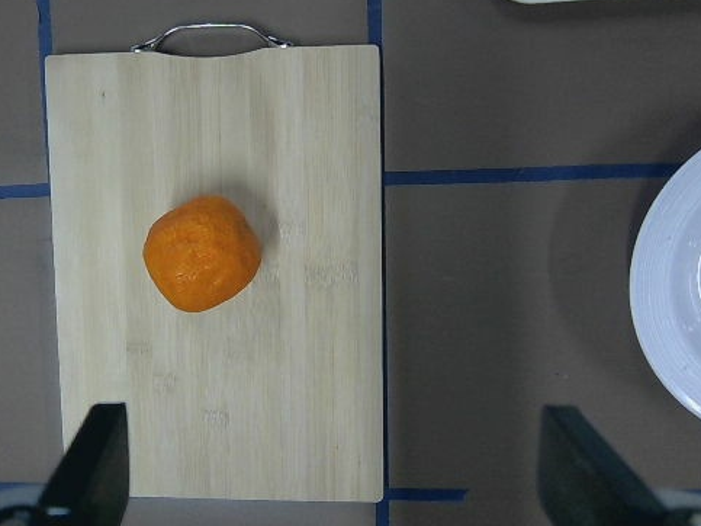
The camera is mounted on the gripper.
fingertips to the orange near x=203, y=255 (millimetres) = 269
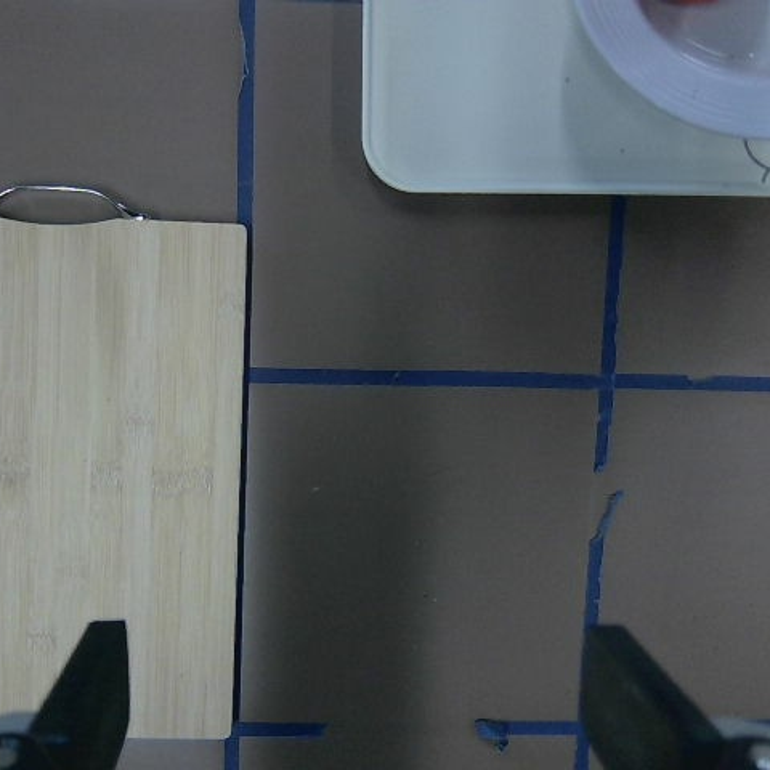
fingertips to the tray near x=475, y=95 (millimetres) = 406
